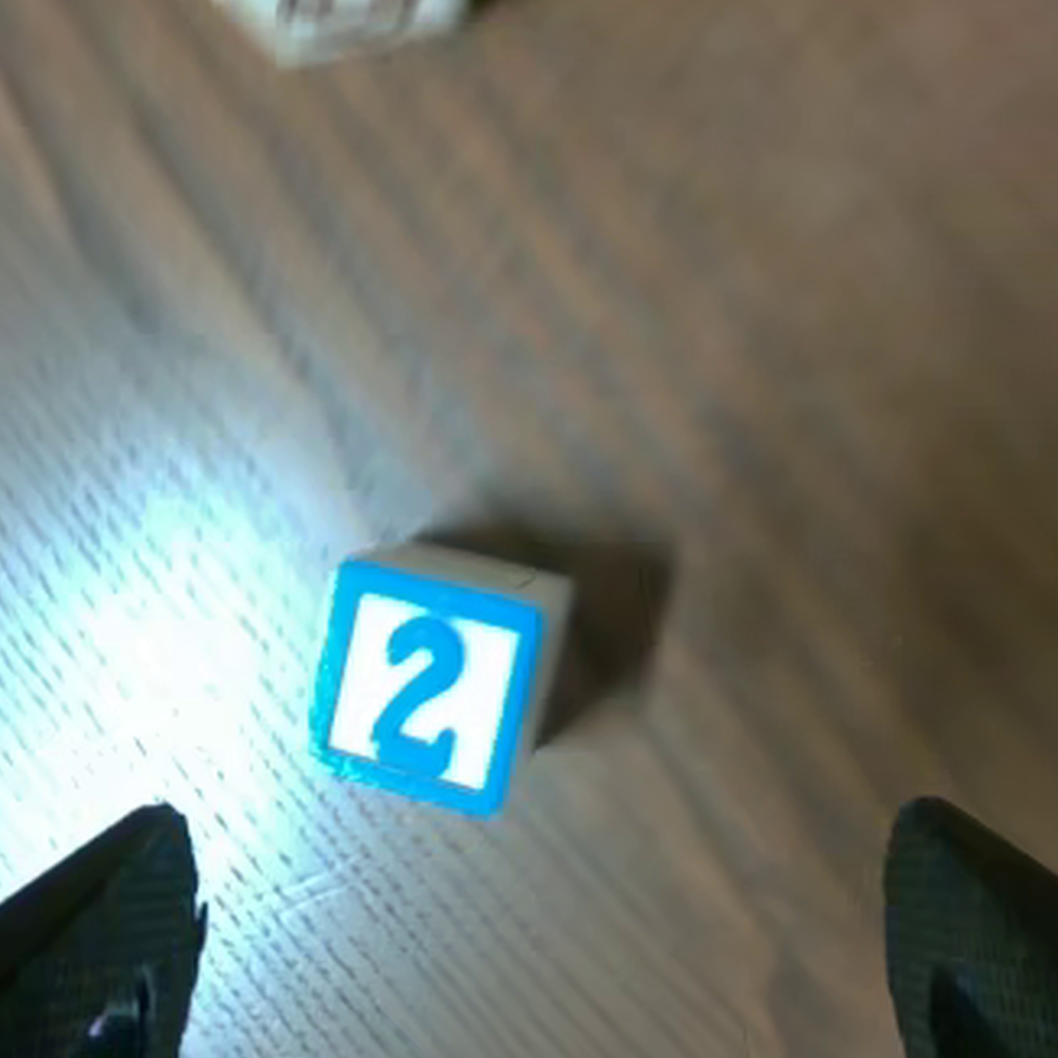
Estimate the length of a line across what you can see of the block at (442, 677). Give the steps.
Actual span ~ 3.1 cm
Endpoints: (325, 648), (545, 703)
Apparent span = sqrt((545 - 325)**2 + (703 - 648)**2) = 227 px
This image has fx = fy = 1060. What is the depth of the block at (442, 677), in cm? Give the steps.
Depth = focal length * actual span / apparent span = 1060 * 3.1 / 227 = 14.5 cm
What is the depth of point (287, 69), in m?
0.173
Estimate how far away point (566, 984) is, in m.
0.171
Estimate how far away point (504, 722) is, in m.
0.141
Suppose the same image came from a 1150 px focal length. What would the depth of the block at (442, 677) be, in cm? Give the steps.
Depth = focal length * actual span / apparent span = 1150 * 3.1 / 227 = 15.7 cm
